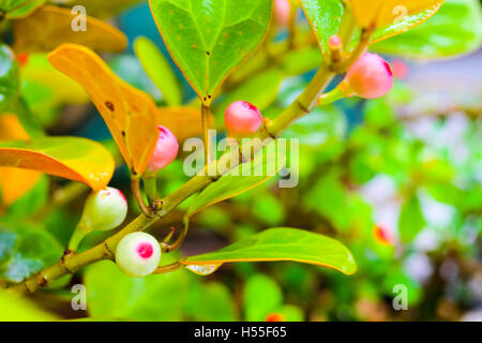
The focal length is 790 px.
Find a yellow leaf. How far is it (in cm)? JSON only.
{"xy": [114, 103], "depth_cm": 15.5}
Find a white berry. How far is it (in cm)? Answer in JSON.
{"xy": [138, 254], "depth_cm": 15.6}
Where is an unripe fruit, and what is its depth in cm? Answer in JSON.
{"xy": [368, 77], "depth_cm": 15.1}
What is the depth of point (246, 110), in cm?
15.9
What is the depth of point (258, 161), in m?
0.175
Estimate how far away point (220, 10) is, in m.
0.164
